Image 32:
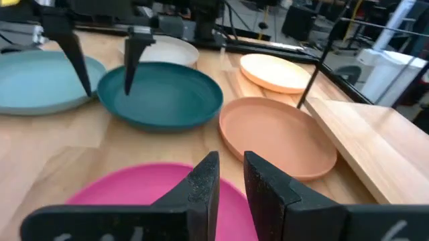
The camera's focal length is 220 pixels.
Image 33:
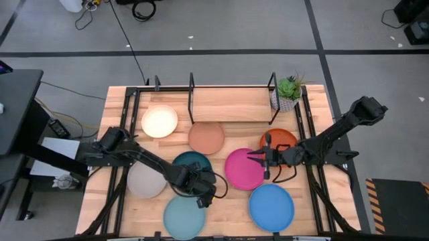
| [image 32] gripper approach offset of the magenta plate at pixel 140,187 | 100 mm |
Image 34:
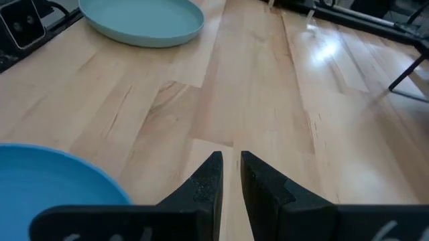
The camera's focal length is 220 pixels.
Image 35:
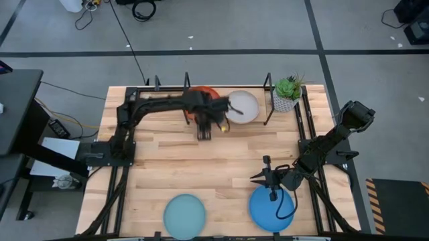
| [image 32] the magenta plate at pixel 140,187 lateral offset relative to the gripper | 91 mm left |
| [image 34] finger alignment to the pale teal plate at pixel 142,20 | 124 mm left; 86 mm up |
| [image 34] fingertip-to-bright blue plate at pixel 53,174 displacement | 118 mm left; 28 mm down; 28 mm forward |
